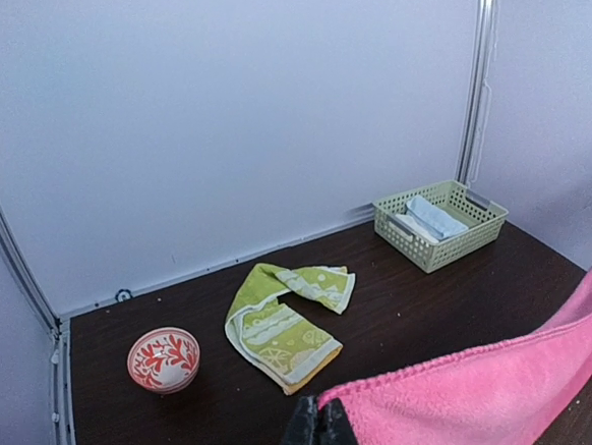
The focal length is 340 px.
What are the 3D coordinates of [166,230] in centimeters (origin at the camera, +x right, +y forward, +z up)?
(-26.2, 65.9, -1.5)

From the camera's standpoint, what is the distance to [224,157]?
2.145 ft

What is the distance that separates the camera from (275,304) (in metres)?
0.612

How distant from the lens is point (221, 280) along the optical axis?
68.6 centimetres

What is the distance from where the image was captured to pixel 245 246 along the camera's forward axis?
0.763m

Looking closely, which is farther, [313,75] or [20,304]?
[313,75]

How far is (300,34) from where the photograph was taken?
0.607 m

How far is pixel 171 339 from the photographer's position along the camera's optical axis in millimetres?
499

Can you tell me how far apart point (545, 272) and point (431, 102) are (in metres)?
0.526

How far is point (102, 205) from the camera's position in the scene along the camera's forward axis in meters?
0.574

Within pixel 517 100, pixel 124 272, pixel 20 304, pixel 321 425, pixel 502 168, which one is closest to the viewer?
pixel 321 425

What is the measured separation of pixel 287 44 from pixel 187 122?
9.57 inches

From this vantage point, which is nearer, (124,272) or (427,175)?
(124,272)

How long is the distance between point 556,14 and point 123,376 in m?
1.213

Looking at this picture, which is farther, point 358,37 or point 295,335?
point 358,37

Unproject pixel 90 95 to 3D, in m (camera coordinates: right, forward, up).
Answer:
(-0.350, 0.484, 0.216)

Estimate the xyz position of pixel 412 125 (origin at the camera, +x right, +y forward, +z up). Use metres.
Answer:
(0.303, 0.839, 0.256)

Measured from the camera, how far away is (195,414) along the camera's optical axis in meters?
0.427

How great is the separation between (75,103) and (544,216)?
1.115 meters

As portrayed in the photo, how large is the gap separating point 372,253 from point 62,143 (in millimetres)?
663

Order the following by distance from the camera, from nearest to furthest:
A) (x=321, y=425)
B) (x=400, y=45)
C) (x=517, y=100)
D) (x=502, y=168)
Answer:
(x=321, y=425) → (x=400, y=45) → (x=517, y=100) → (x=502, y=168)

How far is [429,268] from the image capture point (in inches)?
26.24

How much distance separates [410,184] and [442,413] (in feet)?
2.879
